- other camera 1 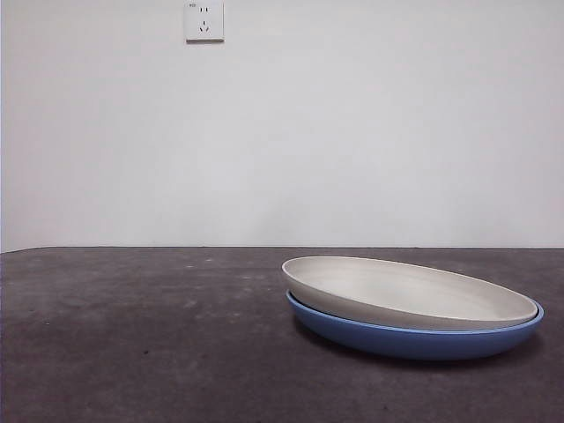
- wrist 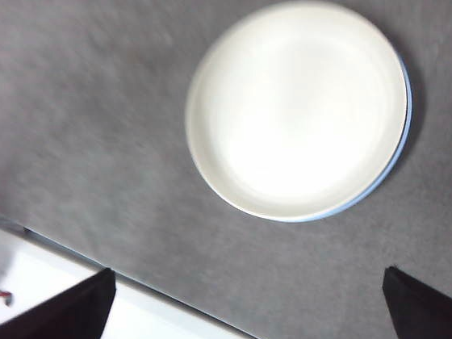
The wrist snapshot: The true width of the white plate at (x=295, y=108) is 0.211 m.
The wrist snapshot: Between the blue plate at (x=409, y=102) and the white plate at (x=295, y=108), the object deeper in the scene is the white plate.
